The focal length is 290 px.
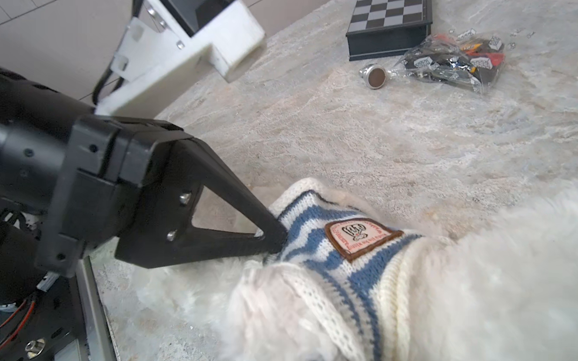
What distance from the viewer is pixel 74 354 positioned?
284 millimetres

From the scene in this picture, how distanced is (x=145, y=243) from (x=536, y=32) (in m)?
0.52

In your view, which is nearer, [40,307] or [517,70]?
[40,307]

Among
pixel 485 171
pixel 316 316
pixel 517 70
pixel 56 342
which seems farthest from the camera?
pixel 517 70

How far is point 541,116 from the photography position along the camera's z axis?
11.29 inches

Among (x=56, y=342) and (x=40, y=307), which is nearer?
(x=56, y=342)

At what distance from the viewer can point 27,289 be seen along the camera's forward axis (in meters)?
0.32

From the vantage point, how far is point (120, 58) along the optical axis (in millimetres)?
168

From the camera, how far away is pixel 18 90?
0.15 meters

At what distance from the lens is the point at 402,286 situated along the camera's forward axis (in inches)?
3.93

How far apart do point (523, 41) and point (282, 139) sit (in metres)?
0.35

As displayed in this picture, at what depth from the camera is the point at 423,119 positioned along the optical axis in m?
0.34

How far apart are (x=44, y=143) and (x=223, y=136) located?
301mm

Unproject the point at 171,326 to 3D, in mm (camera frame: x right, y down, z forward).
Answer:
(-103, 123, 270)

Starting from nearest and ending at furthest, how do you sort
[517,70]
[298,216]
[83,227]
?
1. [83,227]
2. [298,216]
3. [517,70]

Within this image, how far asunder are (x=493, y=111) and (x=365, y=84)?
168 mm

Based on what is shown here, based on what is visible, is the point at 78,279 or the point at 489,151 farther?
the point at 78,279

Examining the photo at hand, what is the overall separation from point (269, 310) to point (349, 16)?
0.62 meters

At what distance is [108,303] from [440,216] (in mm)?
335

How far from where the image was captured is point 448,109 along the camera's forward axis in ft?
1.10

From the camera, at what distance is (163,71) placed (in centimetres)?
15.3

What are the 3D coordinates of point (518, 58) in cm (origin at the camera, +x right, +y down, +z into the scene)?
(29.7, -14.7, 35.7)

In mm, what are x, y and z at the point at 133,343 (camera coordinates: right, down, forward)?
(-137, 137, 273)
